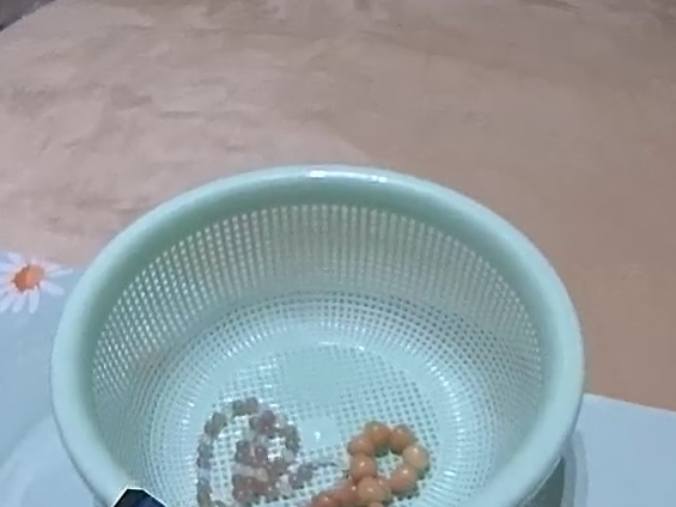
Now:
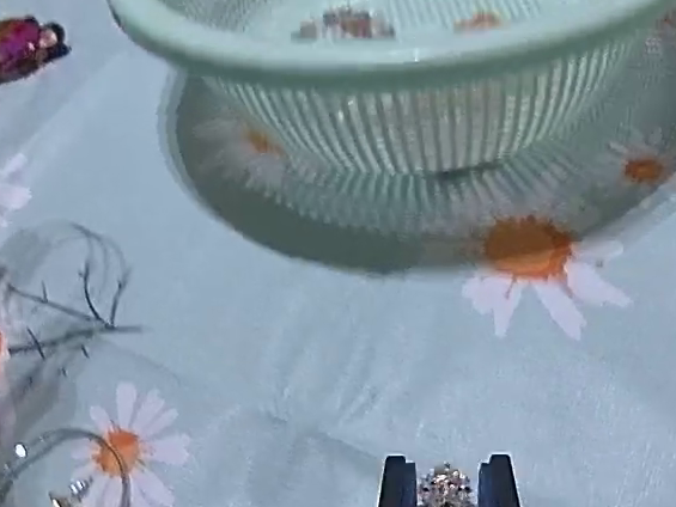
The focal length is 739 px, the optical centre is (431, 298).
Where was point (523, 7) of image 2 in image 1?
[409, 409]
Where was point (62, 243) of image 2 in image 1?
out of view
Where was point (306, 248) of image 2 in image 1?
out of view
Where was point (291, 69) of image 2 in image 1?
out of view
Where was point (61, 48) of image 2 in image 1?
out of view
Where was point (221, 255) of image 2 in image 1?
out of view
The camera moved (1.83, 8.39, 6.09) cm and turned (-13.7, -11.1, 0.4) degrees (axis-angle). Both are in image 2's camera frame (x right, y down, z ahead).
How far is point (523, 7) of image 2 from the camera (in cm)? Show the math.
In image 1: (409, 409)
Lens distortion: too large to triangulate
Depth by eye ≈ 28.4 cm
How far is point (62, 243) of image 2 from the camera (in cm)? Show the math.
In image 1: out of view, so can't triangulate
Depth by eye ≈ 23.7 cm
